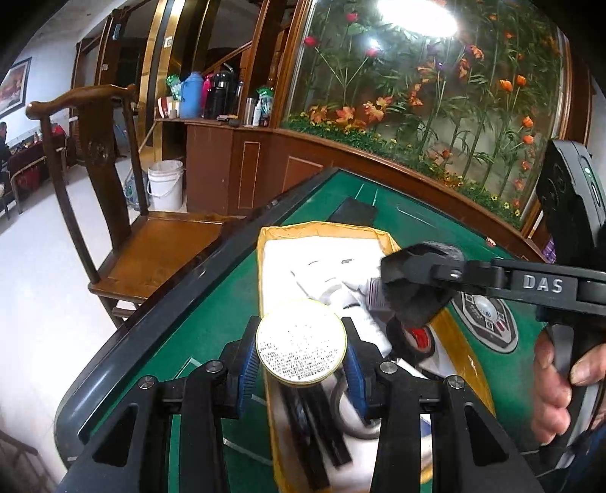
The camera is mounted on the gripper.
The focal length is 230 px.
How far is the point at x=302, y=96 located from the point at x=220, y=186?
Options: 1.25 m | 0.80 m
0.80 m
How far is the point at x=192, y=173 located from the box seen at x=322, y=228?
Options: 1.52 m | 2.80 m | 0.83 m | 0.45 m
1.52 m
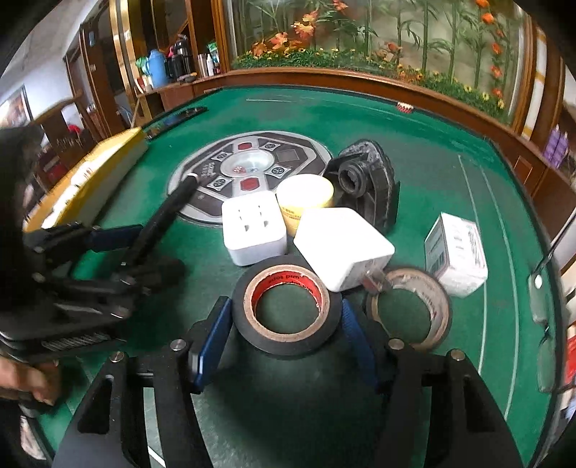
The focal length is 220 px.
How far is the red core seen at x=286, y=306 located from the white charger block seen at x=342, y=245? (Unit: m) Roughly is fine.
0.05 m
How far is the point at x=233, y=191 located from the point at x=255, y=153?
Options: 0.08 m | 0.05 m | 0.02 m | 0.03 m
0.08 m
